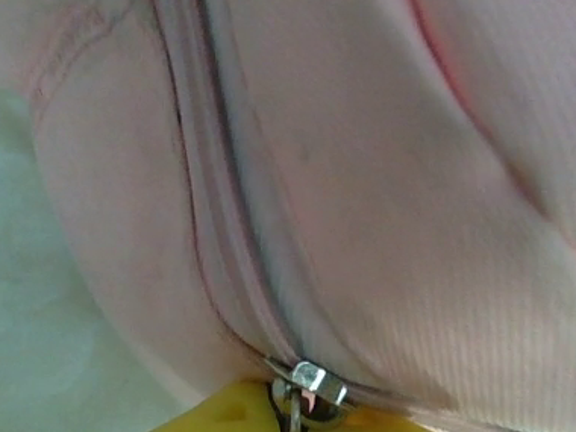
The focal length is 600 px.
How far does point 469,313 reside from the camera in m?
0.070

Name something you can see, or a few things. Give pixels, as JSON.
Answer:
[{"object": "pink backpack", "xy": [526, 138]}, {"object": "zip track", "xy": [196, 123]}]

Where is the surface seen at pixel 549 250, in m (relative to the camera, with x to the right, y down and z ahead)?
(0.029, 0.004, 0.065)

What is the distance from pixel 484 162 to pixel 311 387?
3.5 centimetres

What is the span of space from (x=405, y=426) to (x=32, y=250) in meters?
0.141

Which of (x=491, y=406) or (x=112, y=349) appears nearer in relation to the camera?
(x=491, y=406)

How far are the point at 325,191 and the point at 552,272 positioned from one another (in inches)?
1.08

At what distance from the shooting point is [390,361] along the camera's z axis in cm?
7.5

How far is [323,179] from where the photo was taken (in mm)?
73

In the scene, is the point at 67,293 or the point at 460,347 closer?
the point at 460,347

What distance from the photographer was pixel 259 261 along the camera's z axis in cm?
7.8

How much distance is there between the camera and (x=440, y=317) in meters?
0.071

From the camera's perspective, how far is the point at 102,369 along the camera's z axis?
0.178 metres

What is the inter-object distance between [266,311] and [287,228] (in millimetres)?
12

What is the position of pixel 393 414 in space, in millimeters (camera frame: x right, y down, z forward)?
(14, 27, 80)

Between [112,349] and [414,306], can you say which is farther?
[112,349]

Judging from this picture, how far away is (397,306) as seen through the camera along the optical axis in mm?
72

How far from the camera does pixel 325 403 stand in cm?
8.4
